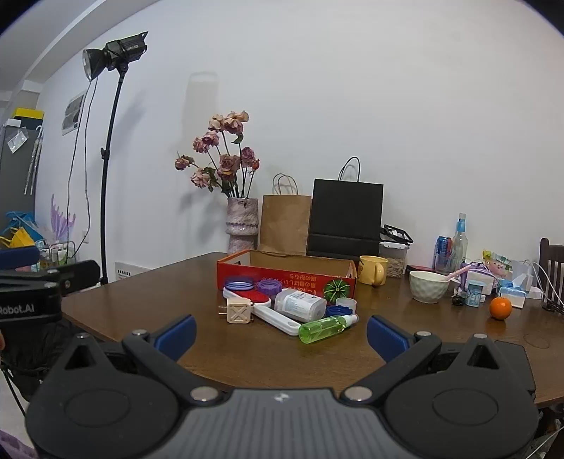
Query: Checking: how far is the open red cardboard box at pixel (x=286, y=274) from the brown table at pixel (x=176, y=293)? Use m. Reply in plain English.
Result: Estimated: 0.262 m.
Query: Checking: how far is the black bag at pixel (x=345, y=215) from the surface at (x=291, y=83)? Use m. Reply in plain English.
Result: Estimated: 0.649 m.
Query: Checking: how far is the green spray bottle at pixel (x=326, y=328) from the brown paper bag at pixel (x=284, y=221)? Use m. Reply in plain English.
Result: Estimated: 0.653 m.
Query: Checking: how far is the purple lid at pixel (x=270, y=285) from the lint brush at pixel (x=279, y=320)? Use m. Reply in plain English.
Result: Estimated: 0.126 m.
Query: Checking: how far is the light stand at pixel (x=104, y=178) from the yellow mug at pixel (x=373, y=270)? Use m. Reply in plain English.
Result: Estimated: 1.143 m.
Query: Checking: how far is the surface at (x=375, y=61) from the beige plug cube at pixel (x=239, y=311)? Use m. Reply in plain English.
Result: Estimated: 1.127 m.
